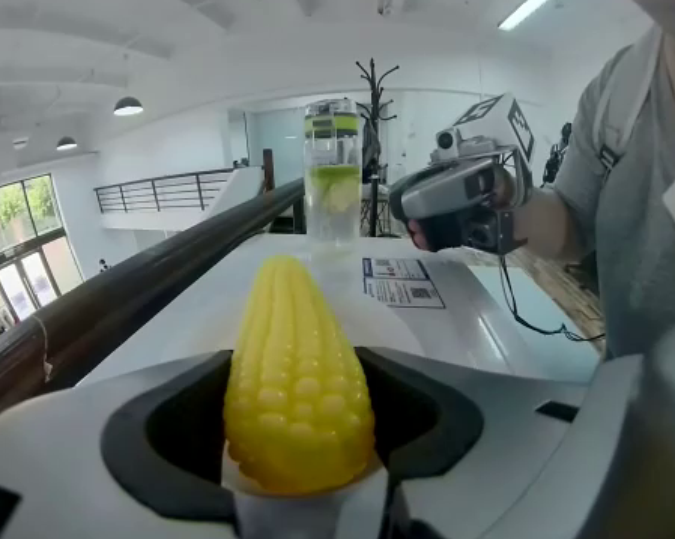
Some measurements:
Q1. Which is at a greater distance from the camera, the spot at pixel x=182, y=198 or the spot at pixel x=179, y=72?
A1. the spot at pixel x=182, y=198

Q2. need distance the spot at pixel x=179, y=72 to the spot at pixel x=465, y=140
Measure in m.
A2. 5.55 m

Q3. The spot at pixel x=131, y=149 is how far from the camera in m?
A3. 3.65 m

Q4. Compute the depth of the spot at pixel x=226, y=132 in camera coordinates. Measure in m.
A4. 3.62 m

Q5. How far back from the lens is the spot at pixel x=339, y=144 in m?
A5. 0.22 m

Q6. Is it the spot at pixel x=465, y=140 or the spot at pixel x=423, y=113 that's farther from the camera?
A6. the spot at pixel x=423, y=113

